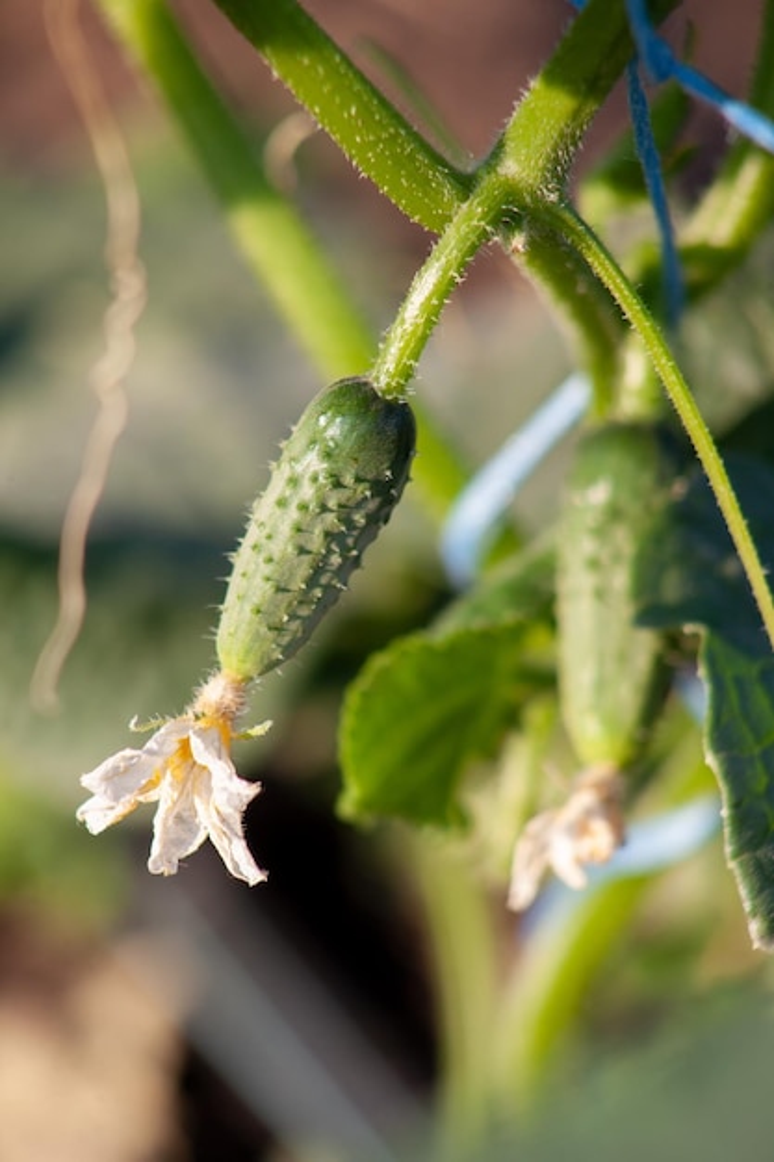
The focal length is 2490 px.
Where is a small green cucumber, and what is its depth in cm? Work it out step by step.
Position in the image: (606, 591)
Endpoints: (602, 761), (617, 424)
Size in pixels = √((617 - 602)² + (761 - 424)²) = 337 px
Actual size ≈ 5.1 cm
Distance from the camera = focal length · actual size / size in pixels = 2490 · 5.1 / 337 = 37.7 cm
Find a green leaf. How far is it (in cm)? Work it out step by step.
Position in the image: (431, 719)
Endpoints: (344, 812), (518, 628)
Size in pixels = √((518 - 344)² + (812 - 628)²) = 253 px
Actual size ≈ 4.3 cm
Distance from the camera = focal length · actual size / size in pixels = 2490 · 4.3 / 253 = 42.3 cm
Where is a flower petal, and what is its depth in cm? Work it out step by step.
Position in the image: (223, 802)
Endpoints: (203, 728), (247, 882)
Size in pixels = √((247 - 203)² + (882 - 728)²) = 160 px
Actual size ≈ 2.0 cm
Distance from the camera = focal length · actual size / size in pixels = 2490 · 2.0 / 160 = 31.1 cm
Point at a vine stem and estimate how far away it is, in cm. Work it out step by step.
Position in the image: (437, 284)
Endpoints: (377, 390), (500, 175)
Size in pixels = √((500 - 377)² + (390 - 175)²) = 248 px
Actual size ≈ 3.1 cm
Distance from the camera = focal length · actual size / size in pixels = 2490 · 3.1 / 248 = 31.1 cm
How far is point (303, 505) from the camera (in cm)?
31.7
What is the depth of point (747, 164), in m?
0.386
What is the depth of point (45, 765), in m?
0.521
